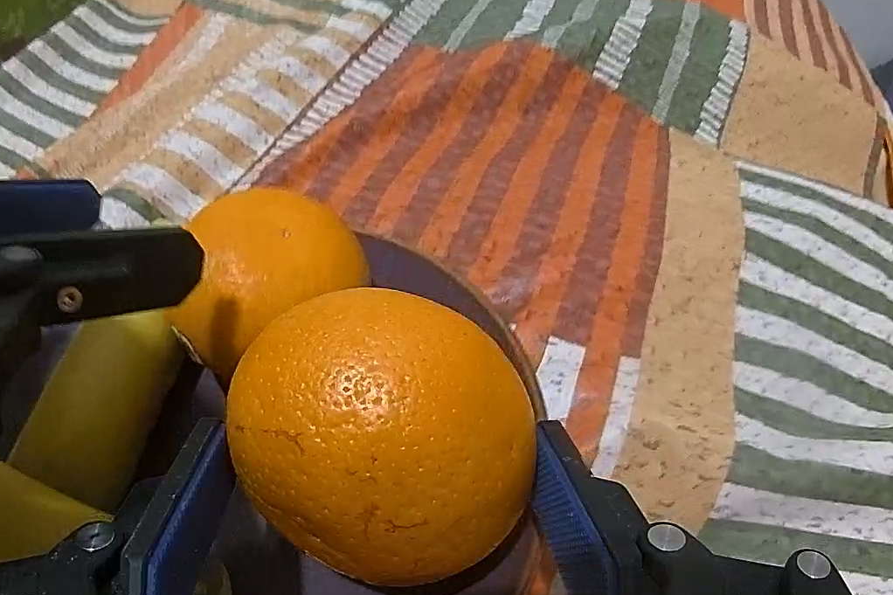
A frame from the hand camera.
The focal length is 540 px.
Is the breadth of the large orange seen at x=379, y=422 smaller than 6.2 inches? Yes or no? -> yes
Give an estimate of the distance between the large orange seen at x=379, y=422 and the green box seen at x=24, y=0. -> 60.4 inches
